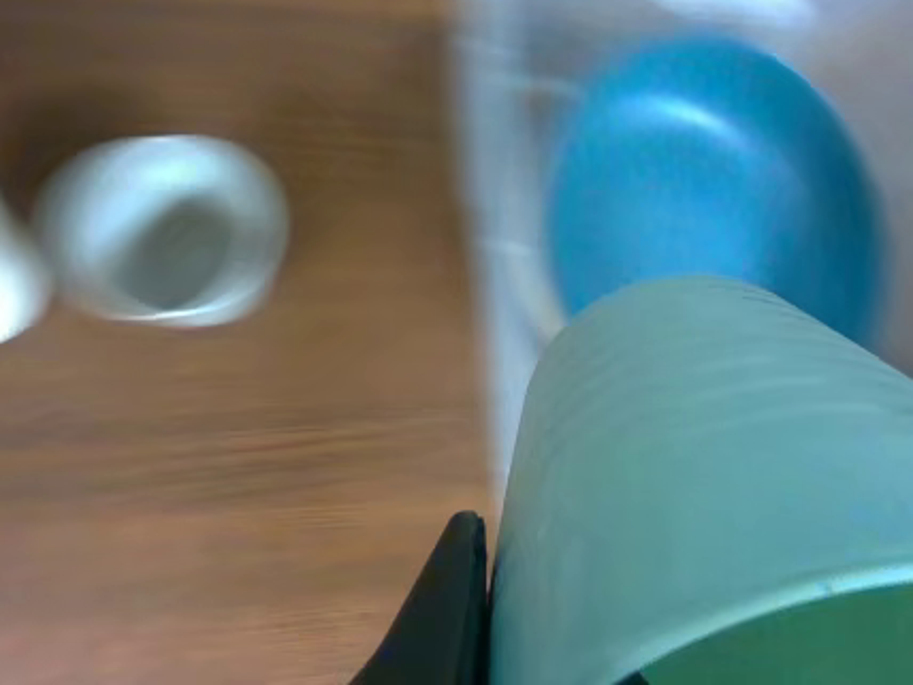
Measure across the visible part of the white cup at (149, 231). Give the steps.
Actual size ≈ 11.9 cm
Opposite edges: (39, 231), (286, 231)
Size in the image = 286 - 39 = 247 px
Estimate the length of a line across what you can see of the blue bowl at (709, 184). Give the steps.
Actual size ≈ 17.1 cm
Opposite edges: (560, 166), (870, 198)
Size in the image = √((870 - 560)² + (198 - 166)²) = 312 px
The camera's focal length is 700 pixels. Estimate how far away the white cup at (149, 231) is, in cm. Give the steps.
Distance = focal length × actual size / size in the image = 700 × 11.9 / 247 = 33.7 cm
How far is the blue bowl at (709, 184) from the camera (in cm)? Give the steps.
Distance = focal length × actual size / size in the image = 700 × 17.1 / 312 = 38.4 cm
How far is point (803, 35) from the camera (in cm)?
48.0
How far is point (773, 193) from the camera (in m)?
0.401
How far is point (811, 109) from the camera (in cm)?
37.8
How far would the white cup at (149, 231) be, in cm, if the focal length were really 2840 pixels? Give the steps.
Distance = focal length × actual size / size in the image = 2840 × 11.9 / 247 = 136.8 cm
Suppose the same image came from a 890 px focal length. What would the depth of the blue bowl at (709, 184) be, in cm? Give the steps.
Distance = focal length × actual size / size in the image = 890 × 17.1 / 312 = 48.8 cm
